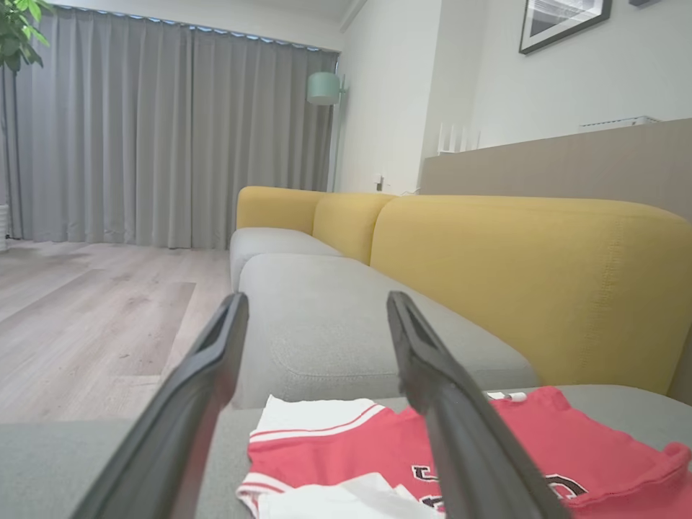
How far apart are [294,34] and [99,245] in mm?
2662

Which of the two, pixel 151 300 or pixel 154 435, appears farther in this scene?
pixel 151 300

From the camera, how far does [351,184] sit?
2991 mm

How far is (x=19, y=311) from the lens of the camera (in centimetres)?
140.5

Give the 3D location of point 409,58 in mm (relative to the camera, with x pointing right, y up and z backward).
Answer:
(365, 1175, -2129)

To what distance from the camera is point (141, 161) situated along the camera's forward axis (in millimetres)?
3146

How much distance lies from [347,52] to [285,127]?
2.877 feet

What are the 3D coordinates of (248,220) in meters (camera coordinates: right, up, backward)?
(-0.777, 0.312, -2.762)

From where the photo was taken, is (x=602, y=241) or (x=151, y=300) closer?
(x=602, y=241)

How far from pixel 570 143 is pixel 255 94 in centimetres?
300.3

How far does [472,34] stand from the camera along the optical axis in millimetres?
1878

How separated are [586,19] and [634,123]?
49.3cm

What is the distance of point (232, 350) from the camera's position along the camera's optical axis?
0.084 m

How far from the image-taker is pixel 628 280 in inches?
27.15

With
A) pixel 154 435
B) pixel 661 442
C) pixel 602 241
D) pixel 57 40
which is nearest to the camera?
pixel 154 435

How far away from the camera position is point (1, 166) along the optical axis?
2.676 metres

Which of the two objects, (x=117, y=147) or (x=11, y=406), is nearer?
(x=11, y=406)

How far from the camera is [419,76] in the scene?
199.7 centimetres

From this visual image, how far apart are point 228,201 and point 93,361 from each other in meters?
2.554

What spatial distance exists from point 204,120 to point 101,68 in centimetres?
95.7

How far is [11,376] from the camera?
0.947 m

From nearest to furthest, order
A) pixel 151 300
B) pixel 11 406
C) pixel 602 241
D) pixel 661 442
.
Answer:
pixel 661 442, pixel 602 241, pixel 11 406, pixel 151 300

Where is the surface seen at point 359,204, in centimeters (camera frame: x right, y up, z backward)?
(6.8, 29.3, -191.1)
